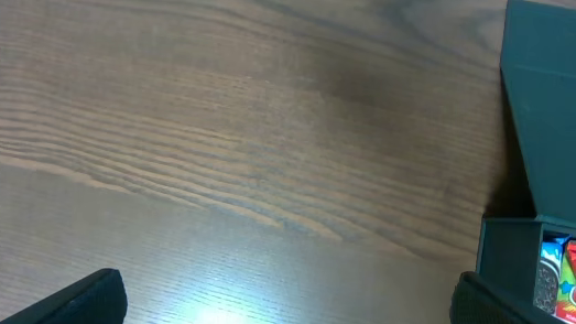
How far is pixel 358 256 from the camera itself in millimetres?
352

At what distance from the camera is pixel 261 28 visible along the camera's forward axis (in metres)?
0.39

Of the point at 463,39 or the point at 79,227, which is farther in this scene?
the point at 463,39

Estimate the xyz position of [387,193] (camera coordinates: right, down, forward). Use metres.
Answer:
(0.100, 0.032, 0.361)

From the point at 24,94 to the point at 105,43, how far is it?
100 mm

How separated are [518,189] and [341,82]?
20.9 centimetres

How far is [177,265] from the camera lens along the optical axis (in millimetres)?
351

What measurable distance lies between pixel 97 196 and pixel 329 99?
25.8 centimetres

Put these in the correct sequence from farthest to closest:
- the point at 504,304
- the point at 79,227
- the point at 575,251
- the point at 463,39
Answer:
1. the point at 463,39
2. the point at 79,227
3. the point at 575,251
4. the point at 504,304

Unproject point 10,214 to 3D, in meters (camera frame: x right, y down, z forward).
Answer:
(-0.283, 0.053, 0.358)

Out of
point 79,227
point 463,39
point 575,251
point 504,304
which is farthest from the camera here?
point 463,39

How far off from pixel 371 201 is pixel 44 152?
0.34 metres

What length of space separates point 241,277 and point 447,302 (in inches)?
7.95

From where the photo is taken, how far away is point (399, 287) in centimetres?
34.8

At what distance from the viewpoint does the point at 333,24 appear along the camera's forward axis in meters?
0.39

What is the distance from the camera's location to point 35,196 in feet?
1.18

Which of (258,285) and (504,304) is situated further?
(258,285)

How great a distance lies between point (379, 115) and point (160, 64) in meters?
0.24

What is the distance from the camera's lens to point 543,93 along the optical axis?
0.36 metres

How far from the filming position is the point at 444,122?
0.37 m

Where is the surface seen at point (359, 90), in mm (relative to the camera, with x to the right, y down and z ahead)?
(75, -74, 376)

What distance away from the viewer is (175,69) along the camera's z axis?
1.247 ft

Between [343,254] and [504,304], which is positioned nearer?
[504,304]
